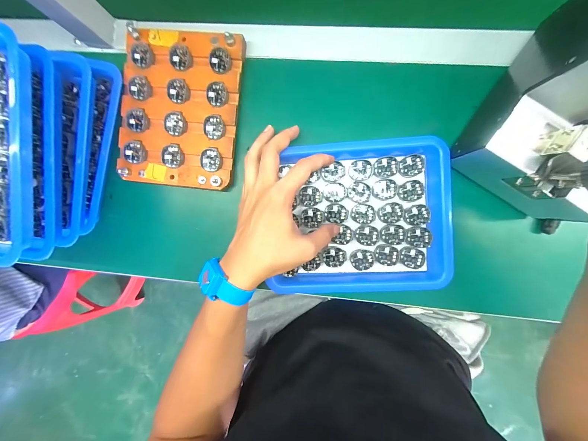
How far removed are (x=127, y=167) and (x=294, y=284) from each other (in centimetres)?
25.6

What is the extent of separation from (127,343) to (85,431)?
555mm

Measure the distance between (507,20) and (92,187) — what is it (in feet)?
2.23

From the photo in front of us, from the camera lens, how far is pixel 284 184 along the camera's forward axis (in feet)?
0.82

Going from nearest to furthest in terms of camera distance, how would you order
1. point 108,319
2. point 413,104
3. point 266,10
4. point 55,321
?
point 413,104 → point 266,10 → point 55,321 → point 108,319

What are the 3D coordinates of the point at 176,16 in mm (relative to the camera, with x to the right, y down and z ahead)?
(-244, -423, 527)

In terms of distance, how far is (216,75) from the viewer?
0.31 metres

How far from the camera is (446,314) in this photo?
403 millimetres

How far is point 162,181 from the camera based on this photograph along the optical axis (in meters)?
0.32

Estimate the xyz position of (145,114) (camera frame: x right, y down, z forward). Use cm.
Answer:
(-18.5, -13.2, 31.6)

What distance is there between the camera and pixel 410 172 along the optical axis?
0.30m

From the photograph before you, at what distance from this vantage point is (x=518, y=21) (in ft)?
1.33

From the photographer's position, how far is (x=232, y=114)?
311 mm

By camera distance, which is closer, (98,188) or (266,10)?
(98,188)

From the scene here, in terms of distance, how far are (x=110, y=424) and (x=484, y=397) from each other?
1.73m

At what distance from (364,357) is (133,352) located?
1352 mm

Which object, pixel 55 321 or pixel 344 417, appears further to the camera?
pixel 55 321

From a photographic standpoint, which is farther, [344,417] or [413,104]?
[413,104]

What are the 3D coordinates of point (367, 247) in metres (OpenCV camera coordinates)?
(0.089, 0.033, 0.305)

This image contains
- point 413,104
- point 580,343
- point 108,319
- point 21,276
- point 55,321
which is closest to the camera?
point 580,343

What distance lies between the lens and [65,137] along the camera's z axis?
28.8 centimetres

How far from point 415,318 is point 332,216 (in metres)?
0.24

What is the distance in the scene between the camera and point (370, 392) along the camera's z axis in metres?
0.25
